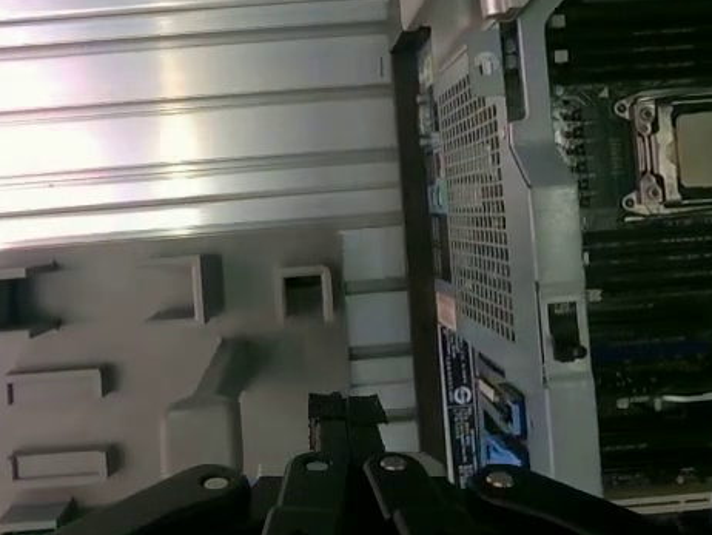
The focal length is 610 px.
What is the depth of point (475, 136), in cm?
26.4
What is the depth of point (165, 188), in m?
0.372
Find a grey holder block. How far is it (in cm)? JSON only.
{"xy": [80, 466], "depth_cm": 34.7}
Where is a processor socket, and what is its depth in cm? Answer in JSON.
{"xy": [703, 142], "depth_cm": 35.3}
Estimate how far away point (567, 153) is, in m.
0.357
